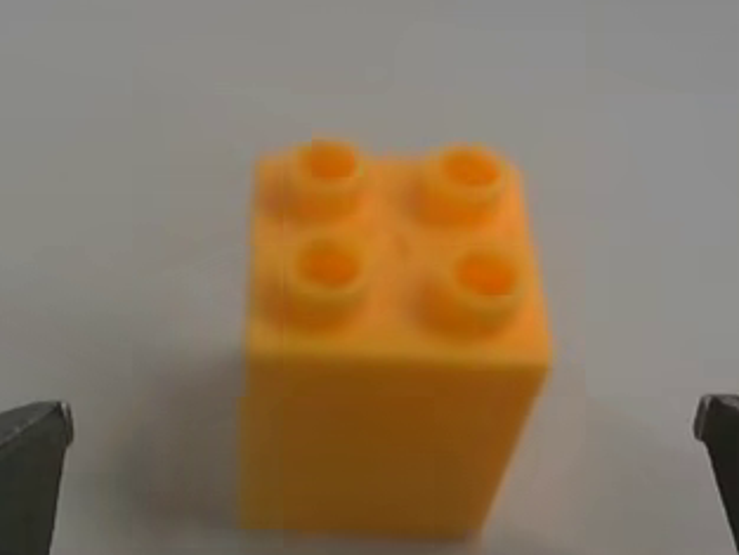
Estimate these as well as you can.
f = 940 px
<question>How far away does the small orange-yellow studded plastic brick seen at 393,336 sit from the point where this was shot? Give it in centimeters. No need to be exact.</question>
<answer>9 cm</answer>
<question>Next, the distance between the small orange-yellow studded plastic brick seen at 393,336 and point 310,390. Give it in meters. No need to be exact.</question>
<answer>0.01 m</answer>
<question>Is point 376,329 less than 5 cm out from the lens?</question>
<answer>Nope</answer>
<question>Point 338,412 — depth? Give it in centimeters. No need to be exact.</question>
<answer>10 cm</answer>
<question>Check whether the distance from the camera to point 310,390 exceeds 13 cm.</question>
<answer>Nope</answer>
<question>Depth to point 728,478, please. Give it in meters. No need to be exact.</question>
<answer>0.09 m</answer>
